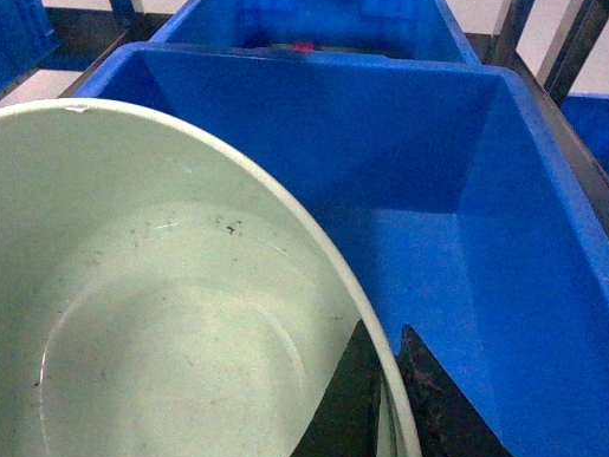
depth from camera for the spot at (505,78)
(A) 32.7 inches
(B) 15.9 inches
B
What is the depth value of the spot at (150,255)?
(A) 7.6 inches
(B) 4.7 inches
B
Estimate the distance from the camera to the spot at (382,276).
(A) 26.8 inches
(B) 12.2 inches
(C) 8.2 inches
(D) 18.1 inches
D
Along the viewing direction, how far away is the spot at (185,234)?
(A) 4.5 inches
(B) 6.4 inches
A
